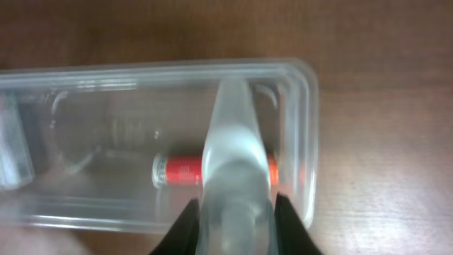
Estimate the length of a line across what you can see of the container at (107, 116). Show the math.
True size ≈ 22.1 cm
Edges: (156, 64), (161, 233)
Size in pixels = sqrt((161 - 156)^2 + (233 - 64)^2) = 169 px
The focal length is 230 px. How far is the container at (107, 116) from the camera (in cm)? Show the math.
Depth = focal length * true size / size in pixels = 230 * 22.1 / 169 = 30.1 cm
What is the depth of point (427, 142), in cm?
24.7
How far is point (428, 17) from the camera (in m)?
0.23
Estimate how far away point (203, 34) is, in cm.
26.0
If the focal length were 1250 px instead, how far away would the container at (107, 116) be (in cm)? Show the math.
Depth = focal length * true size / size in pixels = 1250 * 22.1 / 169 = 163.5 cm
